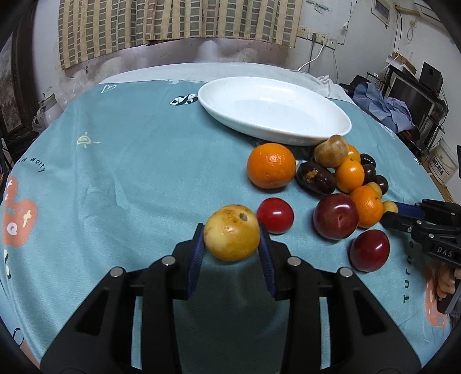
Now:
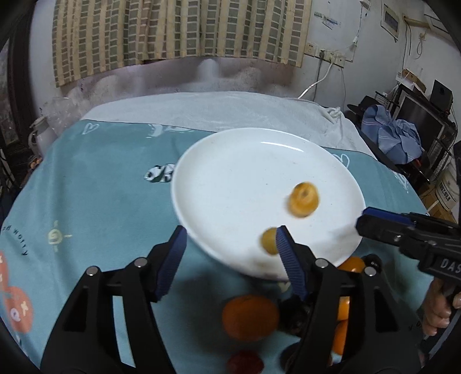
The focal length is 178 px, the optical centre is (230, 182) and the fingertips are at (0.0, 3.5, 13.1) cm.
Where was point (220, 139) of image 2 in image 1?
[231, 82]
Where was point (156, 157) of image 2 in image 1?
[179, 93]
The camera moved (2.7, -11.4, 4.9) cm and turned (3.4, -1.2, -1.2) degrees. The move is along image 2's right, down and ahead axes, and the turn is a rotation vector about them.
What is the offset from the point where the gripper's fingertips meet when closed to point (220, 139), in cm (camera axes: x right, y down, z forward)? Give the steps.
In image 1: (231, 82)
Lens distortion: too large to triangulate
Depth by eye ≈ 28.2 cm
Right of the camera ≈ -1.6 cm
Down from the camera ≈ -7.0 cm
From the fingertips = (right, down, depth) − fingertips = (-1.6, -7.0, 28.2) − (0.0, 3.5, 13.1) = (-1.6, -10.5, 15.1) cm
If I closed now, would that point be between the fingertips? no
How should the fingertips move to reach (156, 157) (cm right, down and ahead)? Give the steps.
In image 1: (179, 93)
Lens distortion: too large to triangulate
Depth by eye ≈ 26.7 cm
Right of the camera ≈ -12.0 cm
Down from the camera ≈ -4.0 cm
From the fingertips = (right, down, depth) − fingertips = (-12.0, -4.0, 26.7) − (0.0, 3.5, 13.1) = (-12.0, -7.5, 13.6) cm
If I closed now, would that point be between the fingertips? no
